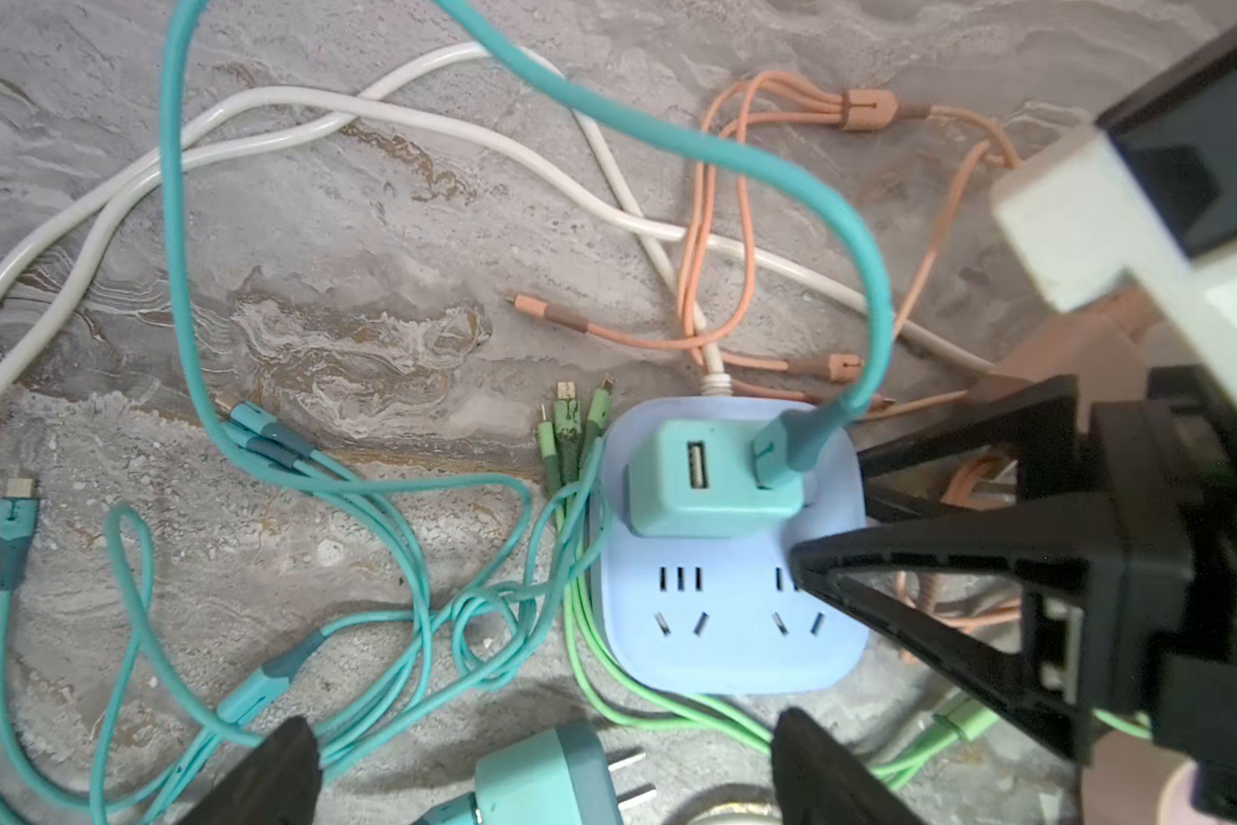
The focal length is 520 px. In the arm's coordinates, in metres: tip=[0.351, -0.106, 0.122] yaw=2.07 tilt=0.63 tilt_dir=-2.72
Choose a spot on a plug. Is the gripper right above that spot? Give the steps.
Plug: pixel (550, 805)
Where the gripper would land: (525, 635)
Gap right in the picture: about 0.008 m
Gap up in the picture: about -0.049 m
Picture right, in the arm's axes = (cos(yaw), sin(yaw)) = (cos(2.07), sin(2.07)) = (-0.479, 0.878)
Picture up, in the arm's axes = (-sin(yaw), cos(yaw)) = (-0.878, -0.479)
Move = gap right * picture right + gap up * picture up = 0.008 * (-0.479, 0.878) + (-0.049) * (-0.878, -0.479) = (0.039, 0.030) m
Target = tip + move = (0.351, -0.106) + (0.039, 0.030) = (0.390, -0.076) m
Length of the move = sqrt(0.039^2 + 0.030^2) = 0.049 m
Lined up (within 0.02 m)? 0.049 >= 0.02, so no
